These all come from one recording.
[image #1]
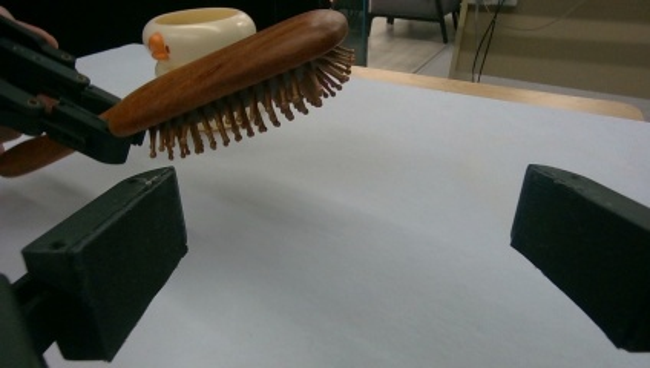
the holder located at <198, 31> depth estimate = 0.281 m.
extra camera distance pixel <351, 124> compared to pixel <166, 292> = 0.153 m.
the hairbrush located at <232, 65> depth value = 0.150 m.
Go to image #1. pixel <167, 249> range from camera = 0.080 m.
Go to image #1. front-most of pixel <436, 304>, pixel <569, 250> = Pixel <569, 250>.
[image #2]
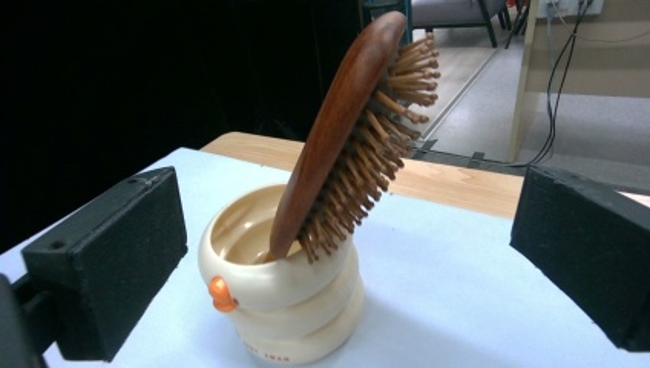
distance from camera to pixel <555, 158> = 1.434 m.
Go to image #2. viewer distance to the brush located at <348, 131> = 0.124 m.
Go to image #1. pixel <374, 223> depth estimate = 0.220 m.
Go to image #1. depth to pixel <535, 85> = 1.328 m.
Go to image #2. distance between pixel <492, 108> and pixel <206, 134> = 1.642 m.
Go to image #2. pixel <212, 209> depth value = 0.414 m.
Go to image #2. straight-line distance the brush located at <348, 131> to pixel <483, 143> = 1.768 m.
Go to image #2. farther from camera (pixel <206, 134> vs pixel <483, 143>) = Pixel <483, 143>.
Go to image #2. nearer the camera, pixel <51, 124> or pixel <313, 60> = Pixel <51, 124>.
